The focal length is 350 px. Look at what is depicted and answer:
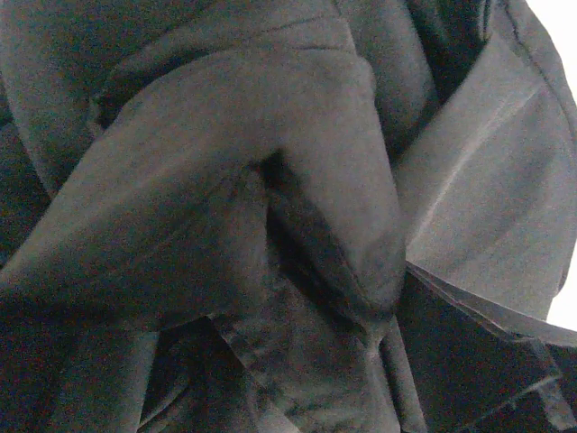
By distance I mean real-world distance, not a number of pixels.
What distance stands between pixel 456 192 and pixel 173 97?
11.6 cm

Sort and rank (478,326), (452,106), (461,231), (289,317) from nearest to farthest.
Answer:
(478,326)
(289,317)
(452,106)
(461,231)

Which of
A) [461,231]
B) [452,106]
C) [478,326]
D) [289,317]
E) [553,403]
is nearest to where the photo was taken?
[553,403]

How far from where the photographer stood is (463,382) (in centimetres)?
8.9

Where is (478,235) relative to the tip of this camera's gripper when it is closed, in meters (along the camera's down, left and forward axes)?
(-0.012, -0.088, 0.007)

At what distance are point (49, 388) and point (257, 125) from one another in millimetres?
73

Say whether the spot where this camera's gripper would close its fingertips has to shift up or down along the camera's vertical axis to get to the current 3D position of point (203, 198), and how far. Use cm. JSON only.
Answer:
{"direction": "up", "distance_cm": 2.5}

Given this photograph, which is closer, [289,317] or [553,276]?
[289,317]

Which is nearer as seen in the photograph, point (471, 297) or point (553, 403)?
point (553, 403)

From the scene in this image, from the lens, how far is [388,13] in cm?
12.3

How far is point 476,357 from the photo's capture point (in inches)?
3.25

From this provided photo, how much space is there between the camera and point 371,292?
10.5 cm

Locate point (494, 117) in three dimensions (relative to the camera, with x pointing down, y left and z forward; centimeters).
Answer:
(-4.1, -8.1, 13.8)

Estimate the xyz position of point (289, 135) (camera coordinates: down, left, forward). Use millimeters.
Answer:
(-22, 0, 89)

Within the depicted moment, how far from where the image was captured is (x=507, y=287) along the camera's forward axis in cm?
16.4

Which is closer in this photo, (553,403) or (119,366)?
(553,403)

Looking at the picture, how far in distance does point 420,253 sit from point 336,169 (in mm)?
69

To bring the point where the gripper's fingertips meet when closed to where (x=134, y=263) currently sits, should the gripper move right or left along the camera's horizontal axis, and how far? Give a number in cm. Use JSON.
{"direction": "left", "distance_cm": 3.4}

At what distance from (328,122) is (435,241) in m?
0.081

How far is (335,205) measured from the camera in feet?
0.313

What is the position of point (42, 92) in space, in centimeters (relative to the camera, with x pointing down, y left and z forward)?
(-4.5, 8.5, 11.9)

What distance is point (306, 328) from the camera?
106 mm

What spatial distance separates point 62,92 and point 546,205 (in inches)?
8.00

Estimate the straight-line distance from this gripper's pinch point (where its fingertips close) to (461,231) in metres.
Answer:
0.080

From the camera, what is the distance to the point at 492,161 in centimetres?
14.9

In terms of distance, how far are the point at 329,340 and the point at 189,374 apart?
4.8 cm

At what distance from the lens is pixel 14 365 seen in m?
0.062
